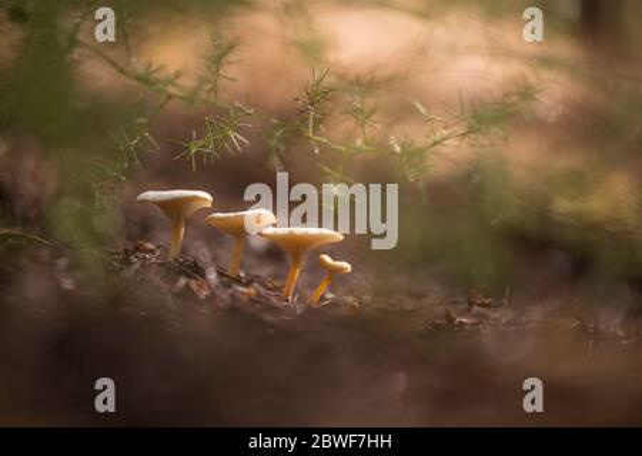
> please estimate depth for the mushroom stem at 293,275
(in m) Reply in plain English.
Its depth is about 0.511 metres.
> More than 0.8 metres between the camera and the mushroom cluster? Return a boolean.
false
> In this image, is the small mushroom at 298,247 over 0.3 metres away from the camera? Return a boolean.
true
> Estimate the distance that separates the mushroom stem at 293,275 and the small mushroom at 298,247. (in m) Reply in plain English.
Roughly 0.016 metres.
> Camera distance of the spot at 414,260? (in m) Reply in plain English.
About 0.524 metres from the camera.
